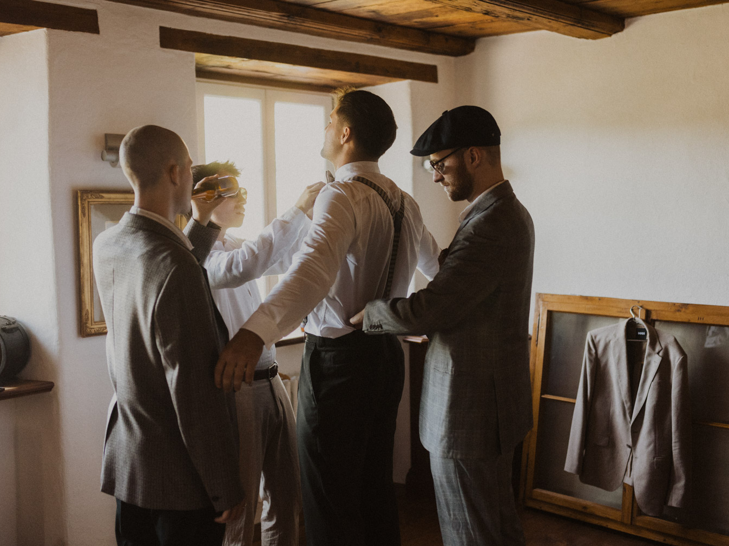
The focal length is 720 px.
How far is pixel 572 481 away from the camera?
3.74 meters

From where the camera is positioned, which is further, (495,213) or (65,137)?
(65,137)

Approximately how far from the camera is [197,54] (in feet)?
10.6

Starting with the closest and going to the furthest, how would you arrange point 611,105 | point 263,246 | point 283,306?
1. point 283,306
2. point 263,246
3. point 611,105

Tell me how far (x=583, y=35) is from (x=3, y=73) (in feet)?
8.89

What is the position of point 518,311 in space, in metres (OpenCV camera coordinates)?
(0.44, 0.11, 2.06)

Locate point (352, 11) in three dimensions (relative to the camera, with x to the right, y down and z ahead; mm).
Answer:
(-60, -1265, 3453)

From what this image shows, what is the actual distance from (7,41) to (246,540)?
7.09 feet

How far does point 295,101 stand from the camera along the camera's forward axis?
4059 mm

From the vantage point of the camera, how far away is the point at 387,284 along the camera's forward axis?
2170 millimetres

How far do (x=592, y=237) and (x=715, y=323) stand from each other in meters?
0.78

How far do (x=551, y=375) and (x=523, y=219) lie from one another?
2038 millimetres

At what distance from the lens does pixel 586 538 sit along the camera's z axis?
11.5 feet

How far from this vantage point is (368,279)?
6.98ft

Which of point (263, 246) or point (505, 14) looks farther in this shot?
point (505, 14)

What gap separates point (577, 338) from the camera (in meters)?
3.79

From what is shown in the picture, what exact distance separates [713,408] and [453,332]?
1.94m

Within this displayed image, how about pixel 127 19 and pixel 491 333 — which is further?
pixel 127 19

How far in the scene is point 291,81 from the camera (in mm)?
4012

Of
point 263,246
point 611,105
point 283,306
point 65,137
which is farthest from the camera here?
point 611,105

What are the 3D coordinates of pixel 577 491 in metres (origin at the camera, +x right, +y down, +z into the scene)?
(1.10, 1.13, 3.72)

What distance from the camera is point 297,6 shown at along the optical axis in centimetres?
329

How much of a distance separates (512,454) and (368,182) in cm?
90
